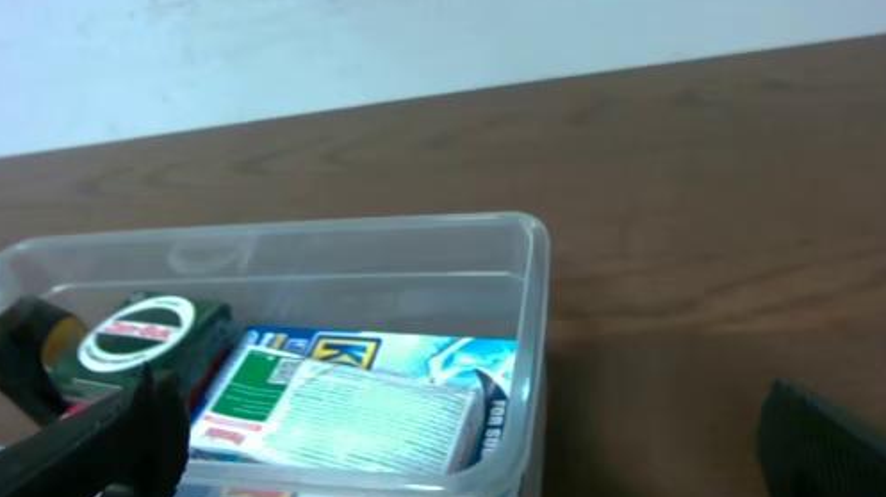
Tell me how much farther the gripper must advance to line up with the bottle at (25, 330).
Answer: around 16.6 cm
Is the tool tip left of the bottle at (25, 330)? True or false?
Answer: false
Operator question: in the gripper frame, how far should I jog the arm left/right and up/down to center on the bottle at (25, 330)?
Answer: left 22.7 cm, down 10.4 cm
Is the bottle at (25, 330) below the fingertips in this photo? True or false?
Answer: false
